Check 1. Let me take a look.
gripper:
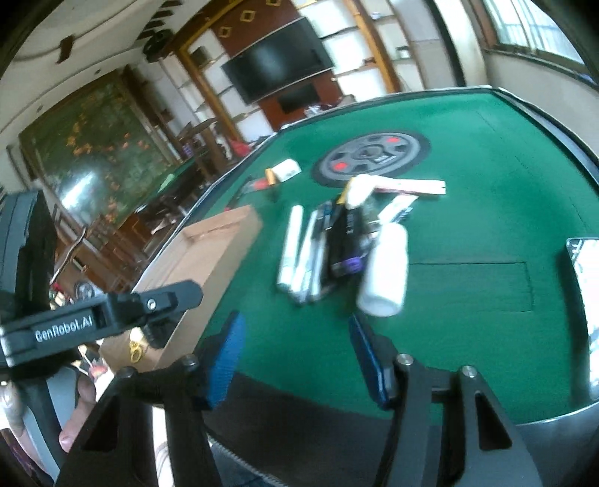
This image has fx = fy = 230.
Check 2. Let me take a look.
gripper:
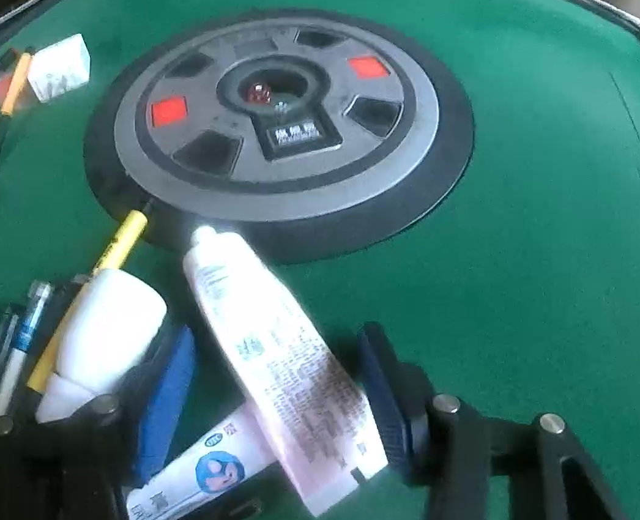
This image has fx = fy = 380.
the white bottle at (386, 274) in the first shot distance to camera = 153 millimeters.
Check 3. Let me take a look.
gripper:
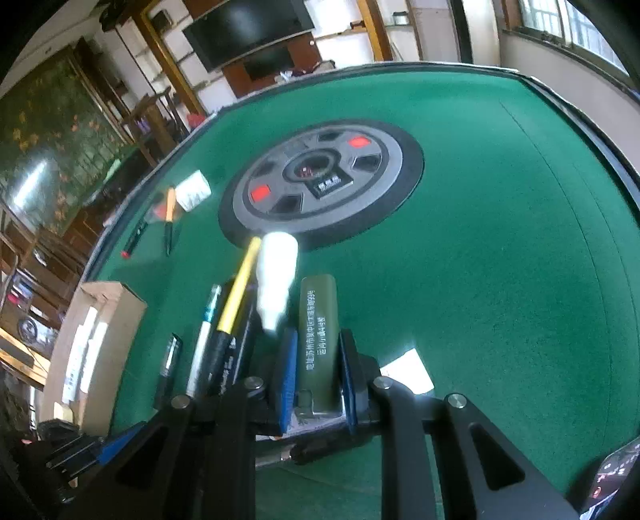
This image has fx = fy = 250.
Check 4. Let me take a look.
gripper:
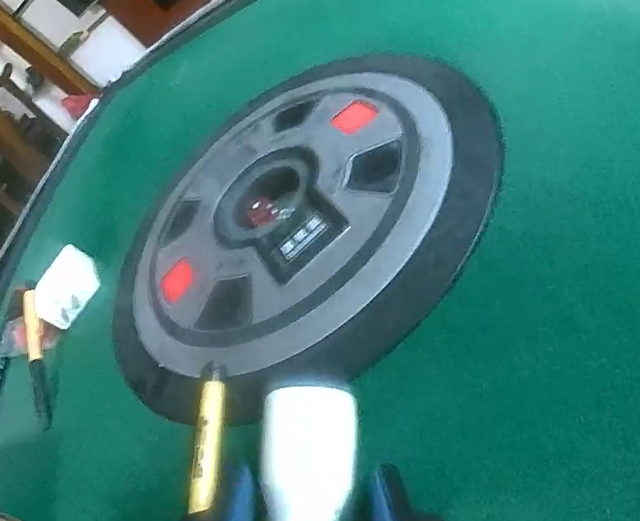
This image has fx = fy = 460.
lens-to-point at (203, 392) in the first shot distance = 61 millimeters.
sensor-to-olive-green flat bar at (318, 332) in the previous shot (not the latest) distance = 115 millimeters.
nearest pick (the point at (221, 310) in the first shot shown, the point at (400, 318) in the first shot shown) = The point at (400, 318) in the first shot shown.
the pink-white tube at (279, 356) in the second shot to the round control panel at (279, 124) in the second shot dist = 122 millimeters.
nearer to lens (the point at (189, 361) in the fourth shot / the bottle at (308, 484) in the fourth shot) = The bottle at (308, 484) in the fourth shot.
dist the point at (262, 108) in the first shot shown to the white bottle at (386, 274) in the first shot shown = 2991 millimeters.
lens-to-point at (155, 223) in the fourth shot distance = 296 millimeters.
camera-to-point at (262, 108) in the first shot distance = 2463 millimeters.
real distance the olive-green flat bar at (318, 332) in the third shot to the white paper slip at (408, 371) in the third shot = 54 millimeters.
